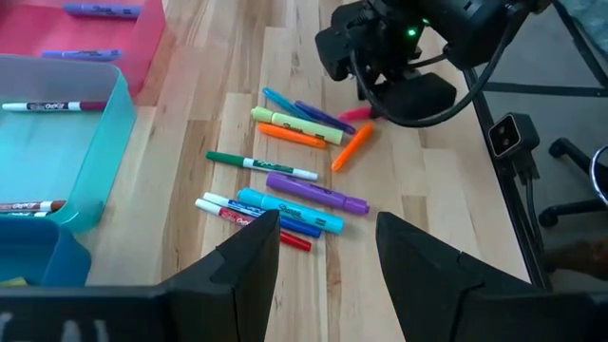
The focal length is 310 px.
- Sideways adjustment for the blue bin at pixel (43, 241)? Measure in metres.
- Best guess: 0.270 metres to the left.
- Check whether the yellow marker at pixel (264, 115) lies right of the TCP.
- No.
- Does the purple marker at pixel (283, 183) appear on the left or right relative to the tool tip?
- Left!
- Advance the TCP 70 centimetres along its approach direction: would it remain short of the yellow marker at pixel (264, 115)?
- No.
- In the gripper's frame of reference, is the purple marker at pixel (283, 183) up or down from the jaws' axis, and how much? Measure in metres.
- You'd move 0.075 metres down.
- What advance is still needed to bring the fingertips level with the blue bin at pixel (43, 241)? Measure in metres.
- 0.163 metres ahead.
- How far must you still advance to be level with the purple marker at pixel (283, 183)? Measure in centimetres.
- I'd say 23.0 centimetres.
